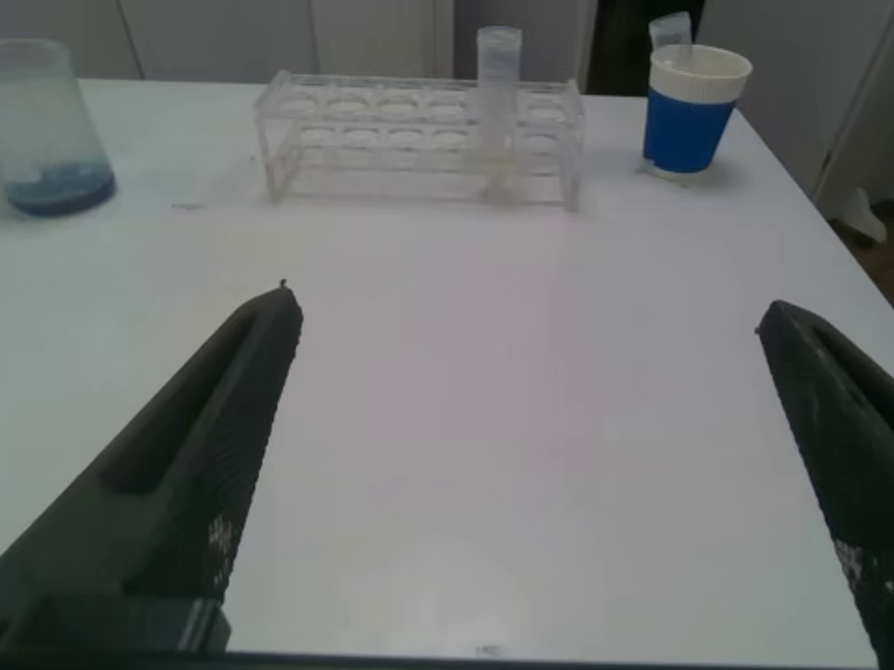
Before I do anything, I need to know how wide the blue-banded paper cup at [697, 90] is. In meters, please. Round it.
0.06 m.
